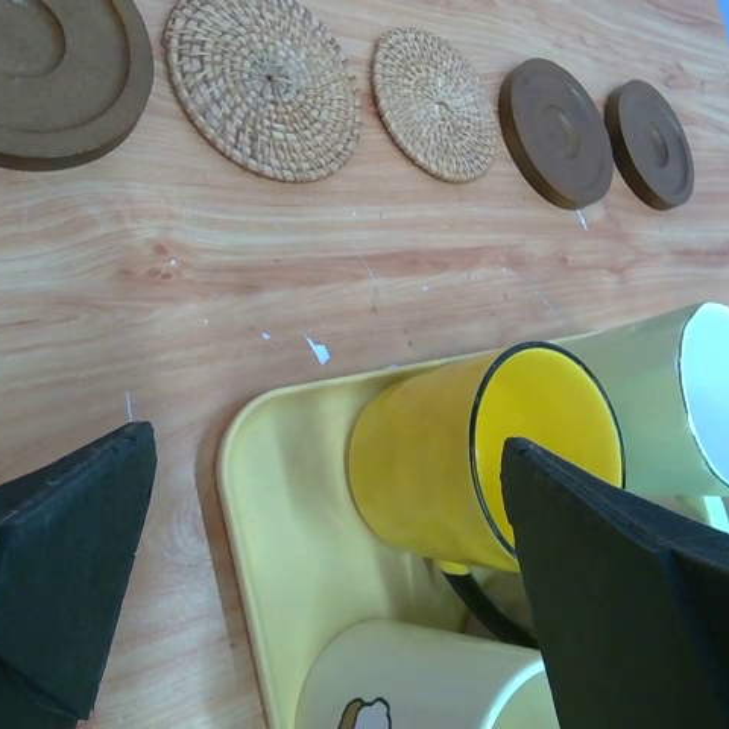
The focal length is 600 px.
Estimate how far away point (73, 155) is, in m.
0.23
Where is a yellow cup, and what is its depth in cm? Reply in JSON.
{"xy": [429, 441], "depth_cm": 22.3}
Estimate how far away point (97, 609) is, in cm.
11.5
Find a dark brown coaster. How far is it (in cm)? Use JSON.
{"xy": [23, 84], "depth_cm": 22.4}
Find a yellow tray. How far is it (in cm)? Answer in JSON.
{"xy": [316, 573], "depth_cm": 25.4}
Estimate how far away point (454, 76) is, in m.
0.37
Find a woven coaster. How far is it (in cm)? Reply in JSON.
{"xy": [263, 82], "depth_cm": 28.9}
